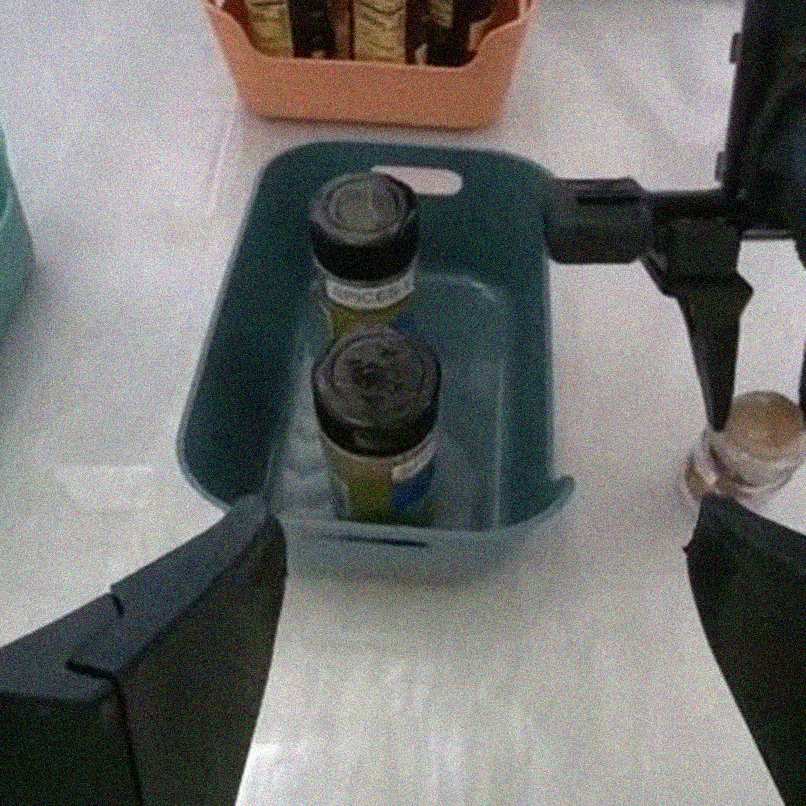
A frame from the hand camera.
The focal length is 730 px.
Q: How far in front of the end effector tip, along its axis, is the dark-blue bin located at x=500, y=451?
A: 22 cm
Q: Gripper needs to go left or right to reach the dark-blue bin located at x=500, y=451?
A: right
